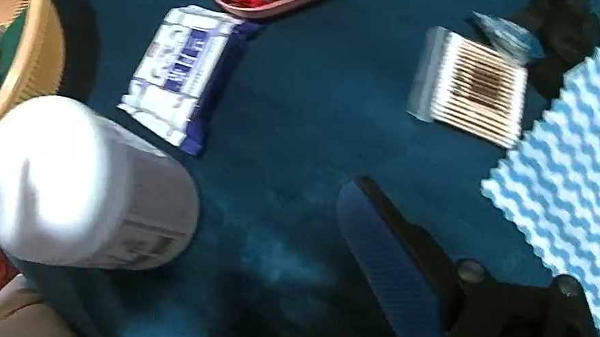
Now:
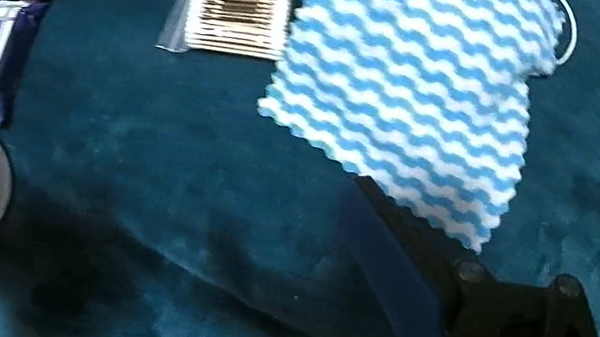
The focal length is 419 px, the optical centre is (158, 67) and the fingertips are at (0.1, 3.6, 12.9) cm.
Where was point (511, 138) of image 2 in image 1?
out of view
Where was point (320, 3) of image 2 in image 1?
[563, 111]
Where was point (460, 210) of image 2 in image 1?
out of view
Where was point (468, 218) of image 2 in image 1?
out of view
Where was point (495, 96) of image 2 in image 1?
out of view
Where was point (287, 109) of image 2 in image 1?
[505, 193]
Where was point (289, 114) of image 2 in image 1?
[506, 198]
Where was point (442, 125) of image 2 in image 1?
out of view
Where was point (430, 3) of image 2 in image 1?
out of view
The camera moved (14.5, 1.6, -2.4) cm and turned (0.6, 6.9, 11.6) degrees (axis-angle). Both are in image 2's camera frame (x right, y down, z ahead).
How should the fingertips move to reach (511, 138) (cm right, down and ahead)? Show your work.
In image 1: out of view, so can't triangulate
Estimated depth ≈ 18.0 cm
Right of the camera ≈ 21.0 cm
Down from the camera ≈ 4.3 cm
Offset = (right, down, depth) − fingertips = (21.0, 4.3, 18.0) − (0.1, 3.6, 12.9) = (20.9, 0.7, 5.1) cm
Would the fingertips close on that exact spot? no
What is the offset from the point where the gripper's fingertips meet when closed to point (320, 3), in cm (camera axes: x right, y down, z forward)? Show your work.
In image 1: (563, 111)
Lens distortion: too large to triangulate
Estimated depth ≈ 22.5 cm
Right of the camera ≈ 9.3 cm
Down from the camera ≈ -3.6 cm
Offset = (right, down, depth) − fingertips = (9.3, -3.6, 22.5) − (0.1, 3.6, 12.9) = (9.2, -7.2, 9.6) cm
Would the fingertips close on that exact spot? no
